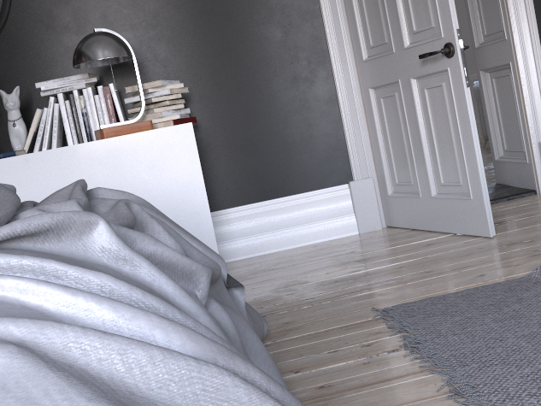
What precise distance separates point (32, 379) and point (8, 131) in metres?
3.61

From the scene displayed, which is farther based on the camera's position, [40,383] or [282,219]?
[282,219]

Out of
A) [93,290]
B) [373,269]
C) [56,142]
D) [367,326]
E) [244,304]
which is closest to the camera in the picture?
[93,290]

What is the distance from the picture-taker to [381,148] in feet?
15.5

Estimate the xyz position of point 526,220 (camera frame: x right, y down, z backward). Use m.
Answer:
(1.42, 0.10, -4.16)

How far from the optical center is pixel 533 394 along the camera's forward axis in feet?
6.24

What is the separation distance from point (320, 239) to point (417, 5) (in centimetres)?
158

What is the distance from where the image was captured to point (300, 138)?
477 cm

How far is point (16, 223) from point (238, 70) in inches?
131

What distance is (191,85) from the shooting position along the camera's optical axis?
466cm

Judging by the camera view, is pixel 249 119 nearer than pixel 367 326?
No

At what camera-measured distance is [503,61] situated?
5.08m

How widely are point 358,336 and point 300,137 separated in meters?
2.26

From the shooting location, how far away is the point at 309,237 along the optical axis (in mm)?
4782

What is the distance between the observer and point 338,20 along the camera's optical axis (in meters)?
4.73

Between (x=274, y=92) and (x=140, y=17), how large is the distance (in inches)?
36.9

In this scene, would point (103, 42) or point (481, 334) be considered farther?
point (103, 42)

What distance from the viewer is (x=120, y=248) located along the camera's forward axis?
1634 millimetres

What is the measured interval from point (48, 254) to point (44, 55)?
10.9 ft

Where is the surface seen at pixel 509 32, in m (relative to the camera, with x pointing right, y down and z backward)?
(1.57, -1.12, -4.91)

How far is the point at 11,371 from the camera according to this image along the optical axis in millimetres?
900

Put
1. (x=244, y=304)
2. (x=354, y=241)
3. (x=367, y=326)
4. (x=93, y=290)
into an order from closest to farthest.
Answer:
(x=93, y=290) → (x=244, y=304) → (x=367, y=326) → (x=354, y=241)

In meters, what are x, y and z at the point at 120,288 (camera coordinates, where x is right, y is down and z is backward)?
(-0.25, 0.14, -1.25)
